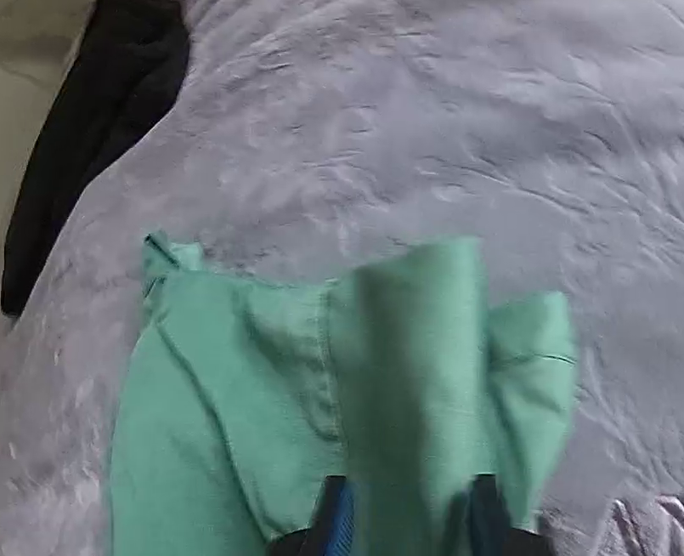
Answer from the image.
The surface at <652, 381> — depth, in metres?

0.147m

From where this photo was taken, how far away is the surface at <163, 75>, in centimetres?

47.3cm

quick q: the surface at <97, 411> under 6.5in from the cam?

no

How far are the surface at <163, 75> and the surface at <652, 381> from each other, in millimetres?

490mm

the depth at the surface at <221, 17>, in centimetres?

50.5cm

